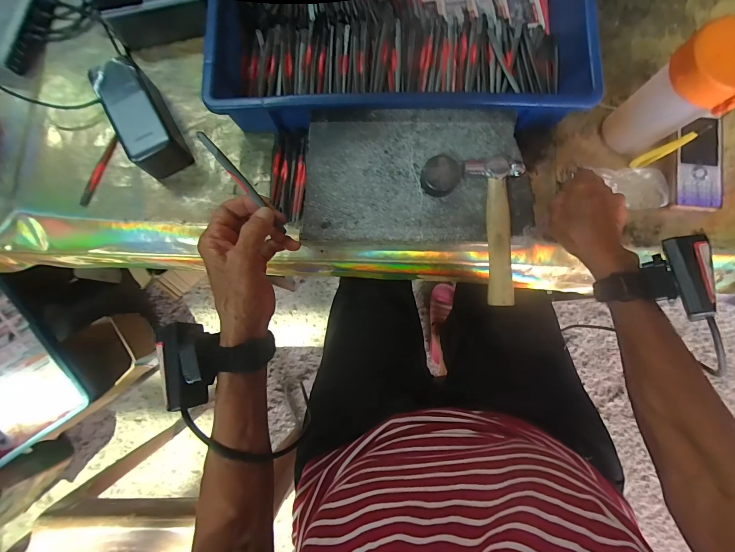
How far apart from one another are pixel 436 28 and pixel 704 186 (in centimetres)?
36.6

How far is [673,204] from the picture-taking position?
0.389 m

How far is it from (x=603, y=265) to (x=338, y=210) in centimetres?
27.6

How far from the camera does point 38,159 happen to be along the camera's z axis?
0.394 m

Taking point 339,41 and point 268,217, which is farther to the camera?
point 339,41

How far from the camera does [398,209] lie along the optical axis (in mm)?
344

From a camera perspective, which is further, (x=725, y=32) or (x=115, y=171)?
(x=115, y=171)

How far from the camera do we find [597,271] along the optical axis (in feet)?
1.083

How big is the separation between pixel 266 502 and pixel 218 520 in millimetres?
40

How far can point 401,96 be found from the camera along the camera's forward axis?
0.364 m

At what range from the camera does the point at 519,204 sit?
345 millimetres

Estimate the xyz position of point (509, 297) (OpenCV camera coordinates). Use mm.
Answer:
(140, 22, 318)

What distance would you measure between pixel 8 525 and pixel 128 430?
12.82 inches

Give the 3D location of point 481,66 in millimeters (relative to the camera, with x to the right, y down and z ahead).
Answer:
(135, -246, 381)

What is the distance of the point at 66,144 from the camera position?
38.4cm

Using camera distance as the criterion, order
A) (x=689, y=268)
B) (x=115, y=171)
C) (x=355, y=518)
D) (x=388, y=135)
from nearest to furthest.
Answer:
(x=355, y=518)
(x=689, y=268)
(x=388, y=135)
(x=115, y=171)

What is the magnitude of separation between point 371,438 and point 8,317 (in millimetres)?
848

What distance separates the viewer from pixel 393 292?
45.8cm

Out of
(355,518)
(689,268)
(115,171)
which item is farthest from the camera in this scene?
(115,171)

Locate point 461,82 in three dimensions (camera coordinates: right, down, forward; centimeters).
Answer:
(11.1, -22.8, 38.0)

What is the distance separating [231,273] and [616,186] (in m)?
0.454

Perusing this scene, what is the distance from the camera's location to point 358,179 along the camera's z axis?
347 mm

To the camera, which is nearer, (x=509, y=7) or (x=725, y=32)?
(x=725, y=32)
